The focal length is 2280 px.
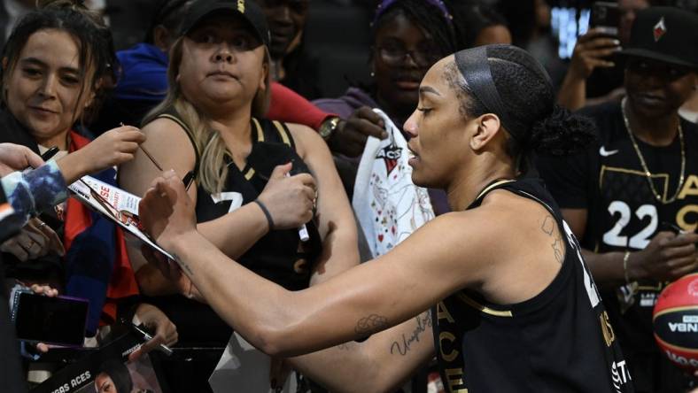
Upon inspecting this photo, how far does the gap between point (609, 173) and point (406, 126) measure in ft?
10.7

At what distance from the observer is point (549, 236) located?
231 inches

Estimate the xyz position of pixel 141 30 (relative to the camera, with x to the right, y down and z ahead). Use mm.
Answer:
(-1188, -950, 13039)

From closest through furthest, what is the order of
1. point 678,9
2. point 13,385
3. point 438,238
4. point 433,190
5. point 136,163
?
point 13,385 → point 438,238 → point 136,163 → point 433,190 → point 678,9

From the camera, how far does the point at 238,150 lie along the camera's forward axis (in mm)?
7504

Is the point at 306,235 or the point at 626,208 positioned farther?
the point at 626,208

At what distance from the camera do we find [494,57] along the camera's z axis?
20.2 ft

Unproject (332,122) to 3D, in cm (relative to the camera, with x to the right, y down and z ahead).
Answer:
(-6, -28, 863)

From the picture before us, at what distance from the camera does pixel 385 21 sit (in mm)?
9187

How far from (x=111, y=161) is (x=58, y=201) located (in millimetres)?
512

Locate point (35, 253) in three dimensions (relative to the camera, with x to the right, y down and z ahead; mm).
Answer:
(-887, 162, 6453)

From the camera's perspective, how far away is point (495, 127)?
6074 millimetres

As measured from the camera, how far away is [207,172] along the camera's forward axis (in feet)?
23.5

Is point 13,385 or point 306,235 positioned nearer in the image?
point 13,385

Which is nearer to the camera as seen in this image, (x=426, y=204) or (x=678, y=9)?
(x=426, y=204)

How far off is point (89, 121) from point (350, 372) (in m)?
1.67

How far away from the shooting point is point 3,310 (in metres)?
4.50

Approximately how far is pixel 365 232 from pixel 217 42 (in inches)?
42.2

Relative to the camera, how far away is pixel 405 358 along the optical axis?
6.63 meters

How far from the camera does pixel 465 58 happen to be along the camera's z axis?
6.20 metres

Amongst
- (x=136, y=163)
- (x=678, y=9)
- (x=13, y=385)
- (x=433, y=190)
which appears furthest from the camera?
(x=678, y=9)

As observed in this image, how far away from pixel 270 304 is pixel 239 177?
5.88 feet

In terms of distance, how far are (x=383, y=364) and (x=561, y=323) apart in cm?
101
